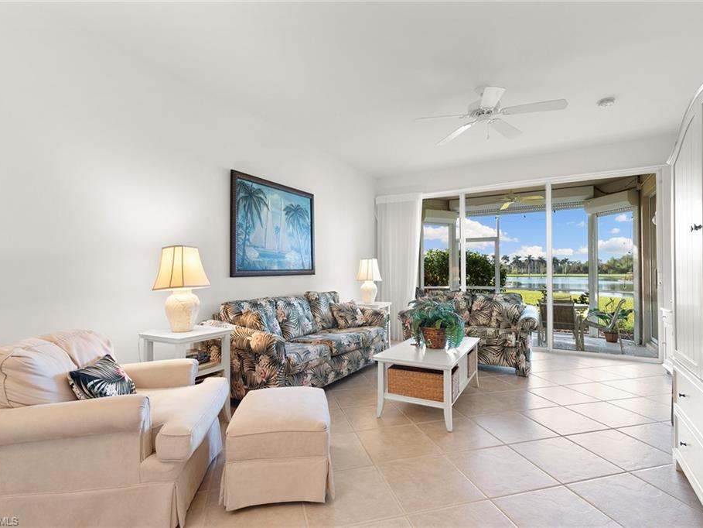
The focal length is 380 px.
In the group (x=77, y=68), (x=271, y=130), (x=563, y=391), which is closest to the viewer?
(x=77, y=68)

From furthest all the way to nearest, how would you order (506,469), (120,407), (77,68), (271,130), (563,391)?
(271,130)
(563,391)
(77,68)
(506,469)
(120,407)

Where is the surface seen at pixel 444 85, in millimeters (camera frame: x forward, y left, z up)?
(3208, -790, 1511)

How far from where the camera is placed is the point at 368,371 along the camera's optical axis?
14.1 ft

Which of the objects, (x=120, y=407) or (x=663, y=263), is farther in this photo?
(x=663, y=263)

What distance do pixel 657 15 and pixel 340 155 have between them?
141 inches

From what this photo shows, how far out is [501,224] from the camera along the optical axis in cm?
558

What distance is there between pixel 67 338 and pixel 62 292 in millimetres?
547

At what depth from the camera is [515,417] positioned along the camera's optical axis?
112 inches

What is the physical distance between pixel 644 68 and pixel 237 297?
13.0 feet

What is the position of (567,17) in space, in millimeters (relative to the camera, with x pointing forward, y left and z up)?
(2332, -1342, 1529)

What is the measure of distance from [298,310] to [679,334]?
3077 millimetres

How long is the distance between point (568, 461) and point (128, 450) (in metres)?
2.29

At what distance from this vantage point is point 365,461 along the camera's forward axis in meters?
2.23

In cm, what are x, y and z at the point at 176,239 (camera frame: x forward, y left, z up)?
(316, 143, 20)

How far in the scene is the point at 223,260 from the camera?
3.61m

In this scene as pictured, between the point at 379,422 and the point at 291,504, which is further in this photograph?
the point at 379,422

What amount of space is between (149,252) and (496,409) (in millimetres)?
2976

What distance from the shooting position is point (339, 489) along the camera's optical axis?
76.7 inches

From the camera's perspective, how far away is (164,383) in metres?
2.26

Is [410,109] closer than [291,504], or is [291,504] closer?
[291,504]

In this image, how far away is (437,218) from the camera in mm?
6146

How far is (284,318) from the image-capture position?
149 inches
